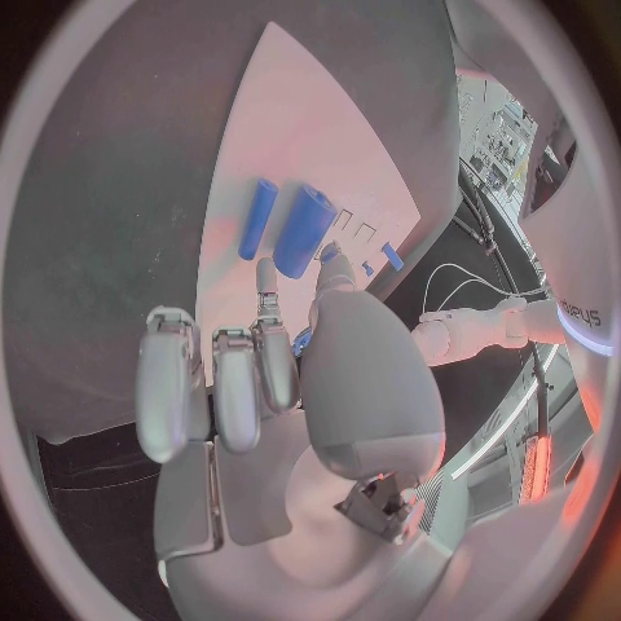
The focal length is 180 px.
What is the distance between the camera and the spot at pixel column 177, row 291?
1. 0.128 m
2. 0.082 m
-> 1.
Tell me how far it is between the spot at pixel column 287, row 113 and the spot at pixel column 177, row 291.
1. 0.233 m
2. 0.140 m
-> 2.
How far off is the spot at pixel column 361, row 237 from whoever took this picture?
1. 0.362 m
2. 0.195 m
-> 2.
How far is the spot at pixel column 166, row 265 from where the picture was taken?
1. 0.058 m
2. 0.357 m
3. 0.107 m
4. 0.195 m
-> 3.
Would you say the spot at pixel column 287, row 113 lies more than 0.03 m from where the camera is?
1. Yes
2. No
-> 1.
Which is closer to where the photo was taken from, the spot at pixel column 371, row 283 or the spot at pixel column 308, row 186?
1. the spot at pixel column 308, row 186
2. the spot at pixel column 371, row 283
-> 1.
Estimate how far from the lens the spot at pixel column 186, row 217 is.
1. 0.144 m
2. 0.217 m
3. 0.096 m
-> 3.
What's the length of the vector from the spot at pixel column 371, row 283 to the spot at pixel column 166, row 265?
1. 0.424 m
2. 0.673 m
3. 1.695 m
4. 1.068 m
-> 1.
